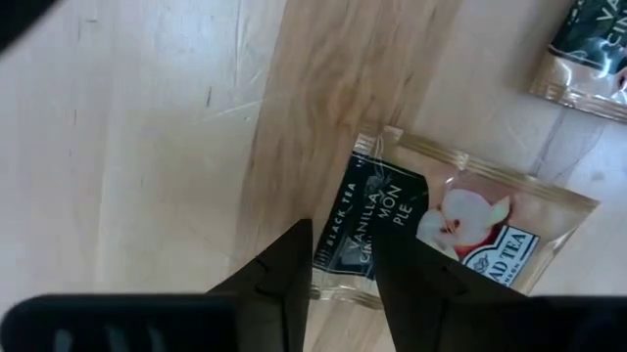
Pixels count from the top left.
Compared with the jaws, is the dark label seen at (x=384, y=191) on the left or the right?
right

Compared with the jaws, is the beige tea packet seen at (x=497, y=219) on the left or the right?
right

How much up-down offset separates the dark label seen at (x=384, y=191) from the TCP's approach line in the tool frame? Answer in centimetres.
up 2.0 centimetres

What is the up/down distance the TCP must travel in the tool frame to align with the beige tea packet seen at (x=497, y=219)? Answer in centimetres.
up 1.0 centimetres

